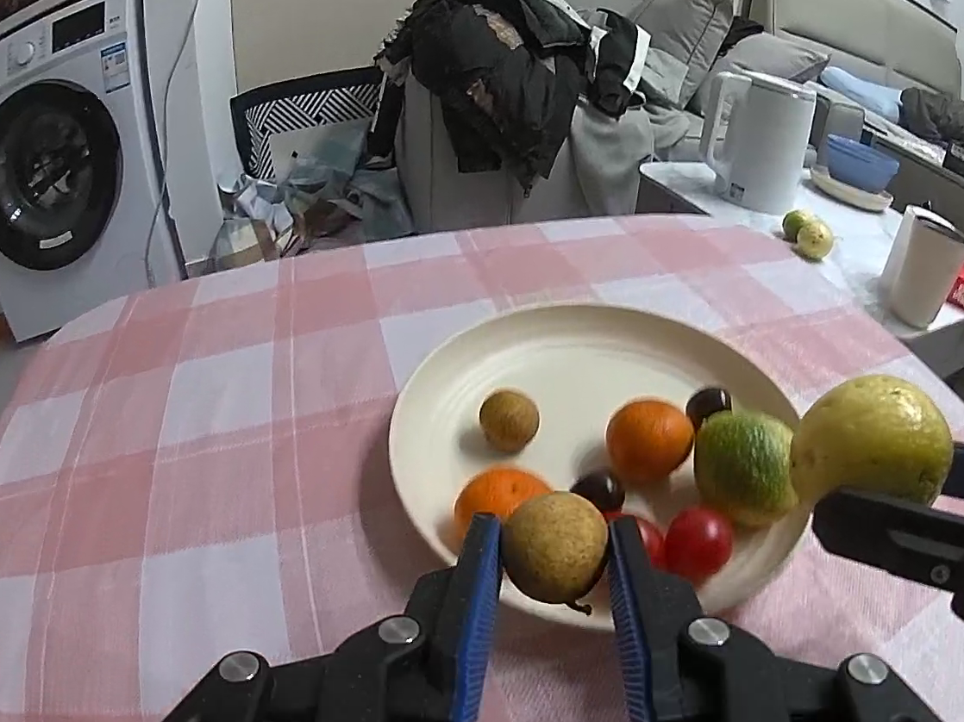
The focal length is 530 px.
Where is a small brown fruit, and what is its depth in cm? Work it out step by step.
Pixel: (508, 417)
Endpoints: (486, 397), (529, 441)
Size in pixels = √((529 − 486)² + (441 − 397)²) = 62 px
Physical size ≈ 3.2 cm
Distance = focal length × physical size / size in pixels = 530 × 3.2 / 62 = 27.4 cm
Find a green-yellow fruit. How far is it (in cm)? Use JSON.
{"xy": [742, 448], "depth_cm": 23.7}
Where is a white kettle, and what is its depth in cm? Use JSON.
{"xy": [757, 164], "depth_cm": 89.6}
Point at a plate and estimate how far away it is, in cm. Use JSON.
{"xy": [579, 359], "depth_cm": 34.4}
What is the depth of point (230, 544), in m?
0.226
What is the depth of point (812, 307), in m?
0.448
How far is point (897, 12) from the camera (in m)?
2.270
